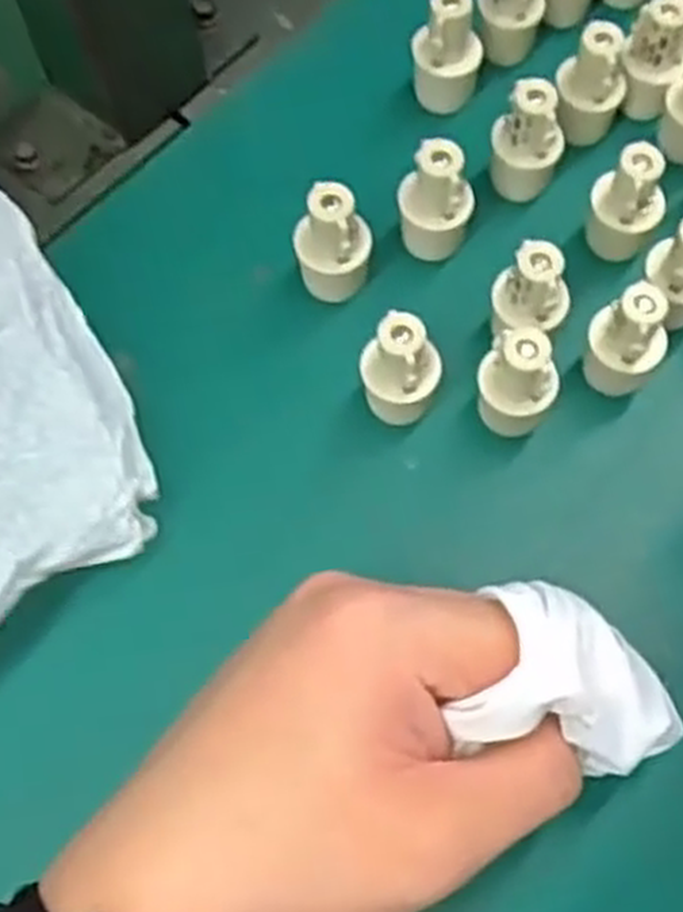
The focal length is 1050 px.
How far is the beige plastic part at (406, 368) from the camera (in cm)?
31.7
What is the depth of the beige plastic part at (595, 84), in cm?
36.3
